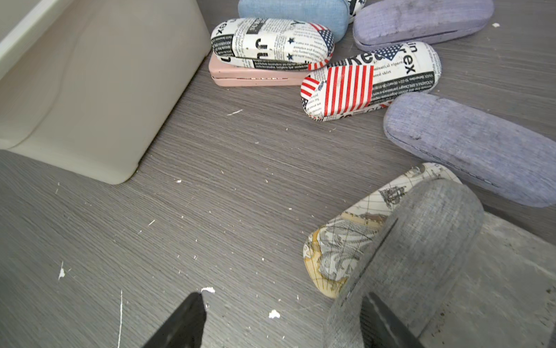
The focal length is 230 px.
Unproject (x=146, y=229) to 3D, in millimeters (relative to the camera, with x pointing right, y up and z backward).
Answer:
(-165, -64, -303)

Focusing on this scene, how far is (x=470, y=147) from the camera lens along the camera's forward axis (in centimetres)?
20.2

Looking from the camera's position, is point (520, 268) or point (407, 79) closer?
point (520, 268)

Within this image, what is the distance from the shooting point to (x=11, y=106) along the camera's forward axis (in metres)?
0.206

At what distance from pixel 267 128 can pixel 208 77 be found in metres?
0.142

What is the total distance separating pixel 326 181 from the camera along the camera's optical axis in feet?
0.870

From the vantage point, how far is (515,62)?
0.261 m

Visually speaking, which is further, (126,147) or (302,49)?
(126,147)

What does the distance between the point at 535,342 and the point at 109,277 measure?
39.6cm

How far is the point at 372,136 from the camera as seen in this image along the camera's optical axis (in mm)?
269

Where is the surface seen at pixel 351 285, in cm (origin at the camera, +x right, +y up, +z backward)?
(5.4, -7.6, -17.1)

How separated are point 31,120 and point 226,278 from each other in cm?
23.1

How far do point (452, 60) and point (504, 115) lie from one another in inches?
3.37

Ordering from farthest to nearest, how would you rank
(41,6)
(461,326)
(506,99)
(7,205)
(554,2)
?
(7,205), (554,2), (506,99), (41,6), (461,326)

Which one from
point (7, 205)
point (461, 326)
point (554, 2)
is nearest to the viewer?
point (461, 326)

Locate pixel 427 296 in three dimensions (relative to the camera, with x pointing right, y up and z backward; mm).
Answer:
(100, -76, -155)

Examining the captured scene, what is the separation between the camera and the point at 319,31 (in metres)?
0.260

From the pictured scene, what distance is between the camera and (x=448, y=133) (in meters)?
0.211

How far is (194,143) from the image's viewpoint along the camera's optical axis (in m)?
0.333

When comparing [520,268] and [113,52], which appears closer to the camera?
[520,268]

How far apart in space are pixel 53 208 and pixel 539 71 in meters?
0.646

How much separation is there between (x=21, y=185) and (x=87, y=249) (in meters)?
0.195

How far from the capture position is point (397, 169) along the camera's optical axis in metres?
0.248
